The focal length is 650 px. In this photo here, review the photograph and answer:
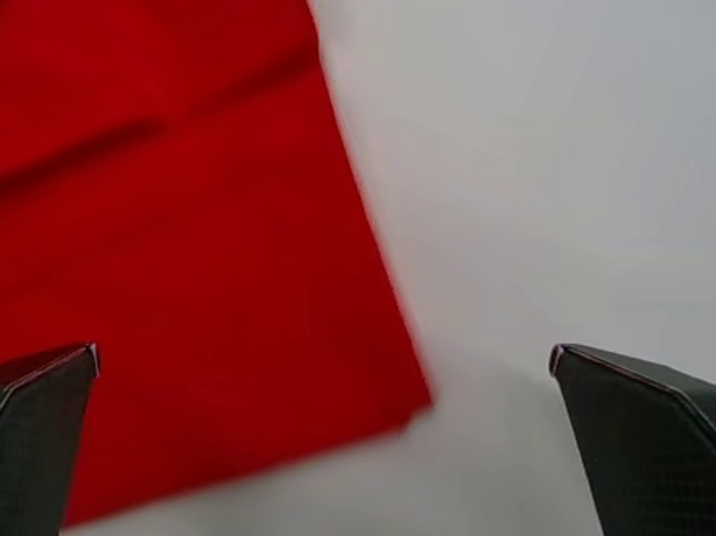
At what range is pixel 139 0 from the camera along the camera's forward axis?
0.175 m

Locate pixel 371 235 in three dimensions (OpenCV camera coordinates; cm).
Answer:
(0.3, -0.7, 14.7)

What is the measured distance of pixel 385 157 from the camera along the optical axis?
0.152 metres

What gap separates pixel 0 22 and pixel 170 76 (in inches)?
2.54

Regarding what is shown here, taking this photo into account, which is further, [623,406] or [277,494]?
[277,494]

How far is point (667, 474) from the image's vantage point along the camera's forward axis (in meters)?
0.075

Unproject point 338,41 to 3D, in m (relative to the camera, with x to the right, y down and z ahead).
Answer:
(-0.005, -0.056, 0.164)

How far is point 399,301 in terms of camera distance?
0.461 ft

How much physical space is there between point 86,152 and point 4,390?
0.114m

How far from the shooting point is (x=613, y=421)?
88 mm

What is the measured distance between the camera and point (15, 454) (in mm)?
67

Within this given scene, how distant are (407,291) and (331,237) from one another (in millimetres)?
22

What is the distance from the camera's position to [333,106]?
0.520 feet

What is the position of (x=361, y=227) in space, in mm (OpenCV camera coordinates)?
(1, -9, 149)

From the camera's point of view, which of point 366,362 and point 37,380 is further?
point 366,362

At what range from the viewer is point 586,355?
98 millimetres

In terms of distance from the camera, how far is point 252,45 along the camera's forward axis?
0.537 ft

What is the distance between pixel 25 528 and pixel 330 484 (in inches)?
2.86

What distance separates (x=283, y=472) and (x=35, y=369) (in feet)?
0.221

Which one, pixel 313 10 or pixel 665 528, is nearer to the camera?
pixel 665 528

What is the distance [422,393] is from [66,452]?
71 mm
